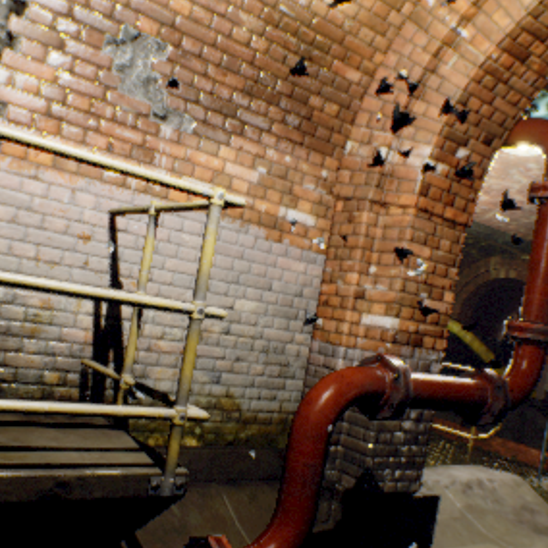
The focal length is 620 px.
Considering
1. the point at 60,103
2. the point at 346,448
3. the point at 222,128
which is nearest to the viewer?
the point at 60,103

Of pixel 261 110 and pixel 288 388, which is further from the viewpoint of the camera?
pixel 288 388

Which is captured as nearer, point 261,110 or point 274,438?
point 261,110

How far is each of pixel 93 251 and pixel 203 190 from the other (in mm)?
1444

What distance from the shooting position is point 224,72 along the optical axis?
13.7 feet

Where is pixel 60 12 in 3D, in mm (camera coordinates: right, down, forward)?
(-1219, -1464, 3492)

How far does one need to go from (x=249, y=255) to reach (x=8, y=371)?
6.11 ft

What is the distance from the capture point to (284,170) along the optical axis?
15.3 ft

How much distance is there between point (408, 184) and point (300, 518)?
100 inches

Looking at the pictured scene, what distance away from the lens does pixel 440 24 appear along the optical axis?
176 inches

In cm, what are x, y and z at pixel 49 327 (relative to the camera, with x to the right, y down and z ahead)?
(-138, 33, 364)

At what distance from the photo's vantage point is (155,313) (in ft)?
13.4

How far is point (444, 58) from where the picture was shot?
455 cm

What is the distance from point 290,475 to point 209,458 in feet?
4.19

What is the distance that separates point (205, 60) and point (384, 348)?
7.69ft

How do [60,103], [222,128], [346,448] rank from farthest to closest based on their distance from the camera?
[346,448] > [222,128] > [60,103]

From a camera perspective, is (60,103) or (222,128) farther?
(222,128)

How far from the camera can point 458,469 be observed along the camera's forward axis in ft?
21.3

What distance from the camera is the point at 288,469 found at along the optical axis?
3.20m

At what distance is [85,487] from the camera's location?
2.39 meters

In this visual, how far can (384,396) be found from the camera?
347cm

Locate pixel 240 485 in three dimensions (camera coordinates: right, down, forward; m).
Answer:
(-0.26, 1.55, 4.40)

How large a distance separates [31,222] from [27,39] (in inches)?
39.9
